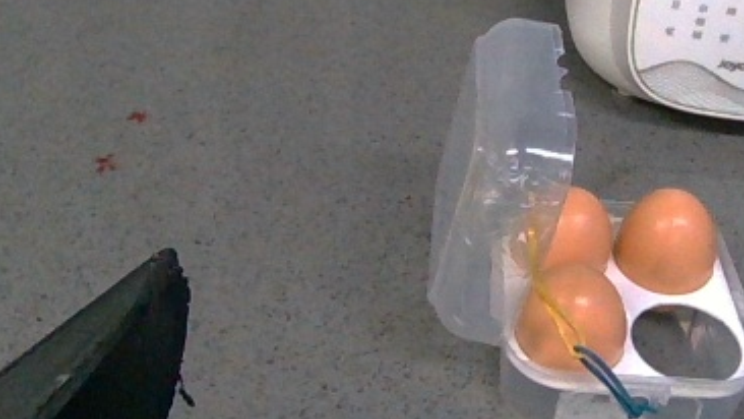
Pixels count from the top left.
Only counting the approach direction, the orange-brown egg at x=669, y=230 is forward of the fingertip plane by 18.2 centimetres.
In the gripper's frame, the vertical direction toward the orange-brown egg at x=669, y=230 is down.
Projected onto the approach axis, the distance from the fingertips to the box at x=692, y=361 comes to 14.4 centimetres.
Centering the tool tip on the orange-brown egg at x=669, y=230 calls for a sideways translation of 8.3 centimetres to the right.
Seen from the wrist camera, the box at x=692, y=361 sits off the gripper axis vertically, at 17.0 centimetres down.
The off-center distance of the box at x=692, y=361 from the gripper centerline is 8.7 centimetres to the right.
